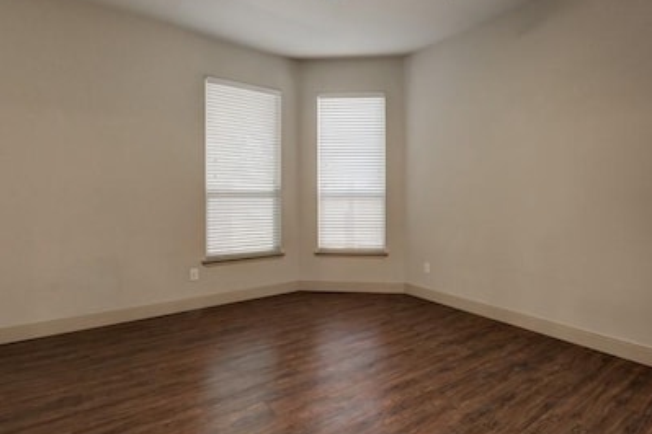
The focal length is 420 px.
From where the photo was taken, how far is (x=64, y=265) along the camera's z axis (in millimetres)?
4085

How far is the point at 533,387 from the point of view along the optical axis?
98.1 inches

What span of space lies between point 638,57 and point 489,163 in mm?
1538

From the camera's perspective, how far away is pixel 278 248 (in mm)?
5265

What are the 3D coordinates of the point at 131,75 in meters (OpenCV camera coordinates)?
(-1.79, -1.36, 4.29)

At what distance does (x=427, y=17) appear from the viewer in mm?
3790

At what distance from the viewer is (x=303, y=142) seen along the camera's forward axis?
5.32 m

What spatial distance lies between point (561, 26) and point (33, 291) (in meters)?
4.89

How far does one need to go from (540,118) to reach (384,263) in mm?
2513

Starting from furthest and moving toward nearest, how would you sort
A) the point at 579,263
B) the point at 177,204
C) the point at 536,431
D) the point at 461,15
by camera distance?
the point at 177,204
the point at 461,15
the point at 579,263
the point at 536,431

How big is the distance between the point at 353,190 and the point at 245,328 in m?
2.07

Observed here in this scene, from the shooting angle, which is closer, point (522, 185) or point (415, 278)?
point (522, 185)

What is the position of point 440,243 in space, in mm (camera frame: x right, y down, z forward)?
(1298, 292, 4563)

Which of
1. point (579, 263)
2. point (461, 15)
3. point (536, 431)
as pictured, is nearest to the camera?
point (536, 431)

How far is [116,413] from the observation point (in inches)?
101

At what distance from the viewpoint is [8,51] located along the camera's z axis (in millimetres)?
3795

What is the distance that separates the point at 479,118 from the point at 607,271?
1864 millimetres

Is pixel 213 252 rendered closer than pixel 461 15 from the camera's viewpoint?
No

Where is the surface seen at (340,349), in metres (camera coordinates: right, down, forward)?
(0.14, 1.01, 3.31)

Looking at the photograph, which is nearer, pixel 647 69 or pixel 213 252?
pixel 647 69

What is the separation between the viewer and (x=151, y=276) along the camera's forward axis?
14.7 feet

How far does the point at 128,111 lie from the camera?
429 centimetres

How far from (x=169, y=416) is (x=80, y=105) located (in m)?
2.92
